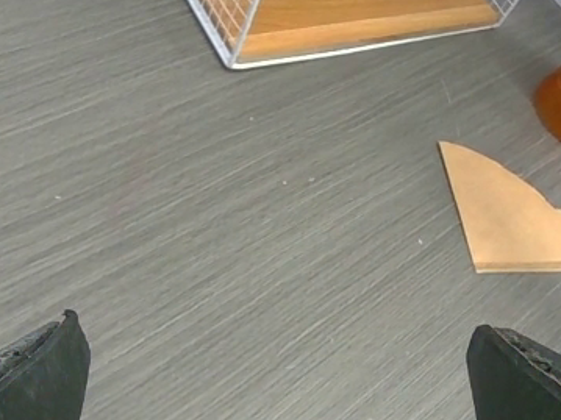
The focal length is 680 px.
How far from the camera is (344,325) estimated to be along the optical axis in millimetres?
435

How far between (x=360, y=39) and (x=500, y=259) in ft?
0.716

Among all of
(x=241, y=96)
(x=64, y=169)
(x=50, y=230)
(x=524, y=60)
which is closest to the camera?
(x=50, y=230)

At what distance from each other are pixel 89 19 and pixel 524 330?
389mm

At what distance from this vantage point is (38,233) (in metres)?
0.403

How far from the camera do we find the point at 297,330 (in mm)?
422

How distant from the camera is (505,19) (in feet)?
2.248

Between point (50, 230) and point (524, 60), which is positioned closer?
point (50, 230)

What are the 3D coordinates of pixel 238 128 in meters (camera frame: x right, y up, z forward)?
(-0.030, 0.058, 0.496)

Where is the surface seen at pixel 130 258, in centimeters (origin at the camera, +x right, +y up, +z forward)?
(-9.1, -3.0, 41.2)

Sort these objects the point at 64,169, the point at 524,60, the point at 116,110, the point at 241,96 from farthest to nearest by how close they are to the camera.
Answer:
the point at 524,60 > the point at 241,96 > the point at 116,110 > the point at 64,169

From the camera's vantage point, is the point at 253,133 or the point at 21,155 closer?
the point at 21,155

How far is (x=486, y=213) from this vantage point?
53.0 centimetres

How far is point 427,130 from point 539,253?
13.4 cm

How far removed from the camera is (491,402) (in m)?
0.130

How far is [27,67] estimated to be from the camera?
0.465 m

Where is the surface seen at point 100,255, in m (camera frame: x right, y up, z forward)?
(-0.108, -0.028, 0.408)

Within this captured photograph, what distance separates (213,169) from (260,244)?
64 mm

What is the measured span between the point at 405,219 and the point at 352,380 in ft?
0.459

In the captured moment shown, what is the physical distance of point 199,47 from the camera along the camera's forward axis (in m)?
0.526

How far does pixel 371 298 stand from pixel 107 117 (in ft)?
0.709

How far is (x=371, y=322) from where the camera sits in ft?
1.453
